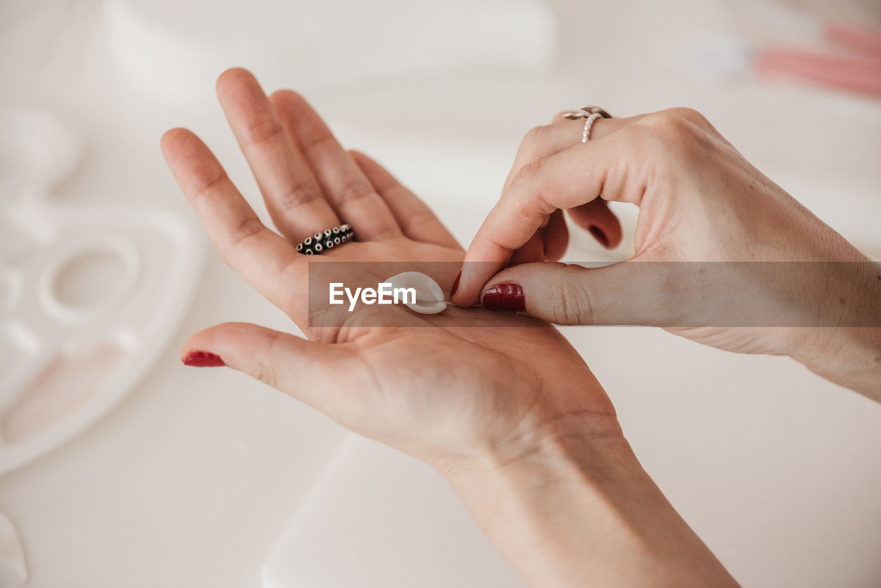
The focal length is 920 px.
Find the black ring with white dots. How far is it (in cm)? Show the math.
Pixel: (326, 239)
Opposite edges: (297, 250), (354, 231)
Size in the image = sqrt((354 - 297)**2 + (250 - 231)**2) = 60 px
Real size ~ 2.0 cm
Distance from the camera = focal length * real size / size in the image = 920 * 2.0 / 60 = 30.7 cm
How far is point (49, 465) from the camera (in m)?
0.317
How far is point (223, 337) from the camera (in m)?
0.248
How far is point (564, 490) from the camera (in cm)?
25.3
